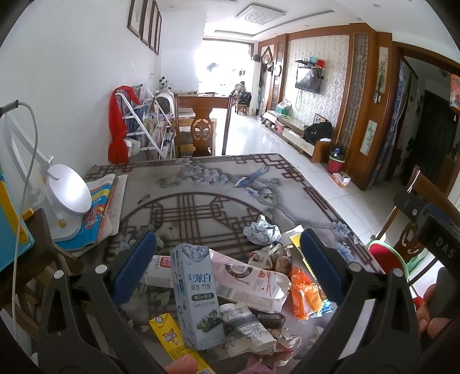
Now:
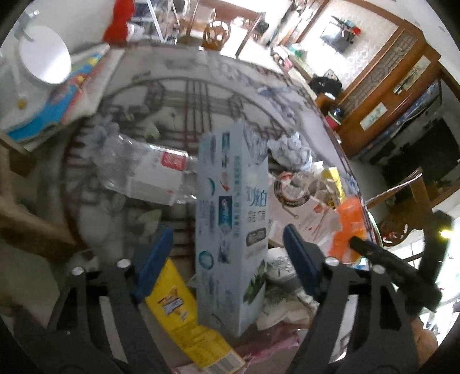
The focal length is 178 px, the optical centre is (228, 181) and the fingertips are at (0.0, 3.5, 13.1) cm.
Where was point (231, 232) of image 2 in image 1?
[184, 295]
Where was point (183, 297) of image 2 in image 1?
[176, 333]
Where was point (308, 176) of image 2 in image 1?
[267, 250]
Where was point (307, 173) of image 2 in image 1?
[266, 248]
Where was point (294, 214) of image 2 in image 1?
[245, 281]
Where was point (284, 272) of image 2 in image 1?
[230, 317]
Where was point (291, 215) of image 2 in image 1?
[244, 283]
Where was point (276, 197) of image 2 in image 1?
[229, 274]
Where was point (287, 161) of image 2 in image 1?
[258, 241]
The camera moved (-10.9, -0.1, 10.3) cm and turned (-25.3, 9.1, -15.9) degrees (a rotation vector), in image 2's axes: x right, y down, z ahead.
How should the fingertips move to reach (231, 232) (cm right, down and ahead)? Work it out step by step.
In image 1: (184, 295)
Lens distortion: too large to triangulate
Depth ≈ 9.9 cm
Right of the camera = (x - centre x) · depth / focal length = (231 - 228) · 9.9 / 178 = 0.2 cm
Down from the camera = (y - centre y) · depth / focal length = (232 - 181) · 9.9 / 178 = 2.8 cm
Offset = (right, down, depth) - fingertips = (0.2, 2.8, 9.9) - (0.0, 3.5, 13.1) = (0.2, -0.7, -3.2) cm
If I closed now, would that point be between the fingertips? maybe
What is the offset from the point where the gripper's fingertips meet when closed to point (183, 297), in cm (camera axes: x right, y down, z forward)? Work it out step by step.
In image 1: (176, 333)
Lens distortion: too large to triangulate
Depth ≈ 11.3 cm
Right of the camera ≈ -3.5 cm
Down from the camera ≈ 9.0 cm
Offset = (right, down, depth) - fingertips = (-3.5, 9.0, 11.3) - (0.0, 3.5, 13.1) = (-3.5, 5.5, -1.8) cm
If I closed now, would that point be between the fingertips? no
